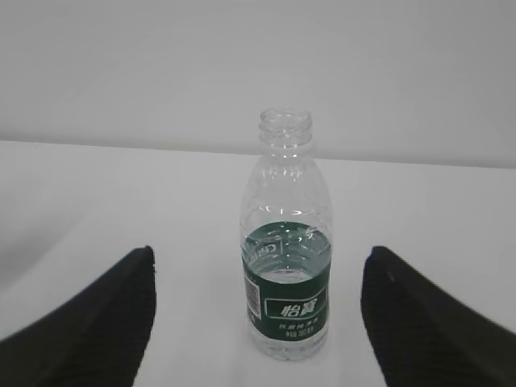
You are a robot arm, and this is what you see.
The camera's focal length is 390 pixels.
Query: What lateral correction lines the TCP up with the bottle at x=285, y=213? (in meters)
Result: 0.019 m to the right
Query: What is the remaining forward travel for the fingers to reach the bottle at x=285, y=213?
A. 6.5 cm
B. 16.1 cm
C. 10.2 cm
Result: C
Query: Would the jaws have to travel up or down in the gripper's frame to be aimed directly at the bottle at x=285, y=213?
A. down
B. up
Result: A
